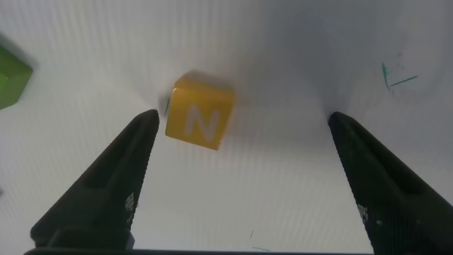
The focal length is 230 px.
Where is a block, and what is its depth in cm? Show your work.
Pixel: (202, 103)
Opposite edges: (169, 104), (228, 122)
Apparent size = √((228 - 169)² + (122 - 104)²) = 62 px
True size ≈ 3.0 cm
Depth = focal length × true size / apparent size = 230 × 3.0 / 62 = 11.1 cm
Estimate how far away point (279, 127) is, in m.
0.128
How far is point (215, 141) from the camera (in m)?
0.118
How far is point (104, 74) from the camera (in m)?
0.123
